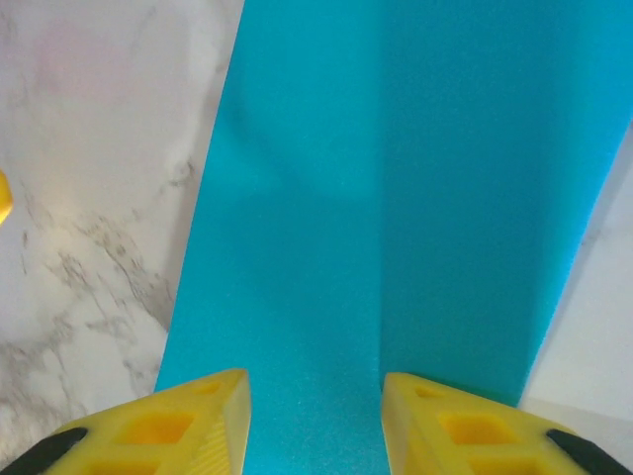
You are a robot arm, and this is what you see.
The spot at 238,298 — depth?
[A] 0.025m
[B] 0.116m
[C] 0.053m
B

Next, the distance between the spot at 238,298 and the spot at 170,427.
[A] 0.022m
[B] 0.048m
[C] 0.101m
B

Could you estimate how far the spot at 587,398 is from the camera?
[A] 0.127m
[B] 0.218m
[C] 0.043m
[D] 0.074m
D

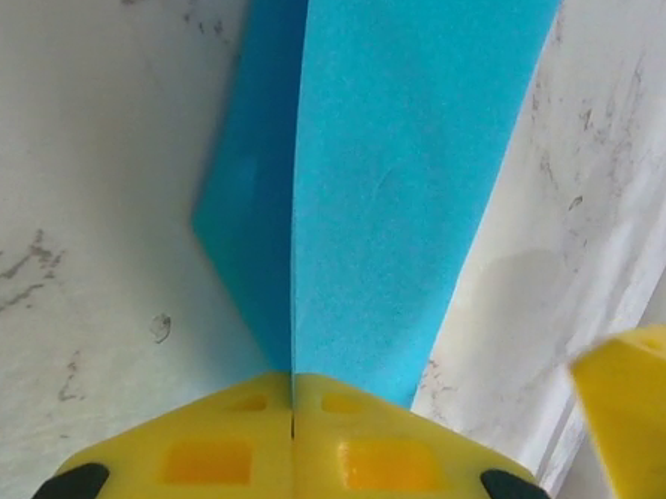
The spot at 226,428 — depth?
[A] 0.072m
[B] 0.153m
A

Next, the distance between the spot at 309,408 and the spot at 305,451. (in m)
0.011m.

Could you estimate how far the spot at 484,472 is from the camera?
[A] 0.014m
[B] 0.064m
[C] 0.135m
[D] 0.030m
B

